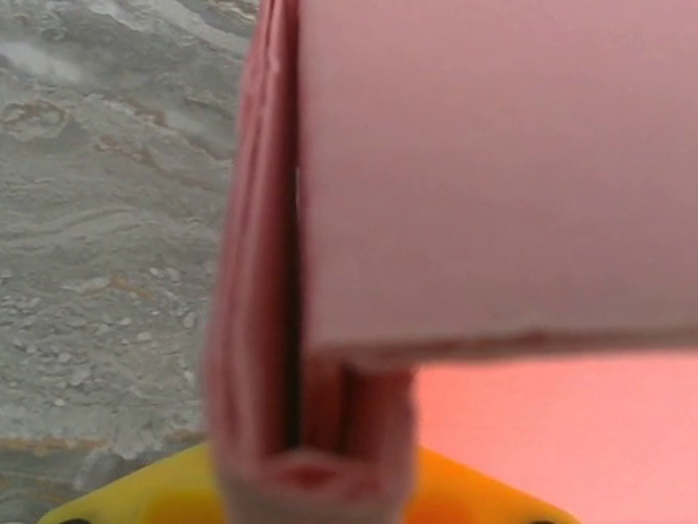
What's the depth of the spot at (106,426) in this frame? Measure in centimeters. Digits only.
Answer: 18.2
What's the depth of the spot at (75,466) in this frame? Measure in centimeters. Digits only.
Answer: 17.4
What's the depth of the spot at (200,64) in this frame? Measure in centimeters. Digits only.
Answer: 24.8
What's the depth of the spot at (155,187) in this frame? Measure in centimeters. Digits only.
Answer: 21.8
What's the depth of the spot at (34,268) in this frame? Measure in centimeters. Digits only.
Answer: 18.9
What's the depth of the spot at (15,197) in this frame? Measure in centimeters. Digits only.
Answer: 19.5
